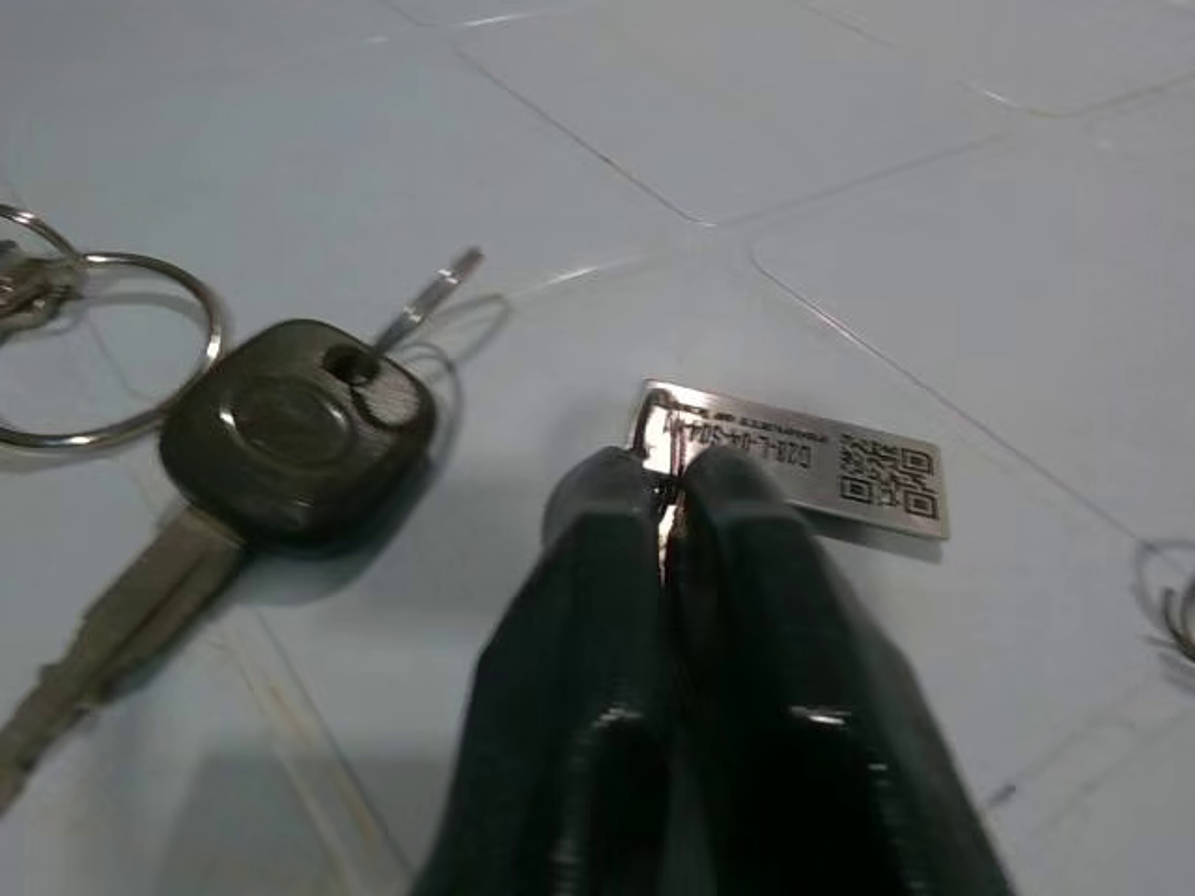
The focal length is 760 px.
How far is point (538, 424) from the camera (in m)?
0.120
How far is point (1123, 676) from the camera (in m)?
0.099
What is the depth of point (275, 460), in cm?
9.9
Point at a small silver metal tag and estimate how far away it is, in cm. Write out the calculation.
Pixel: (794, 456)
Edge pixels: (635, 421), (945, 495)
Apparent size = sqrt((945 - 635)^2 + (495 - 421)^2) = 319 px
Actual size ≈ 4.8 cm
Depth = focal length * actual size / apparent size = 760 * 4.8 / 319 = 11.4 cm
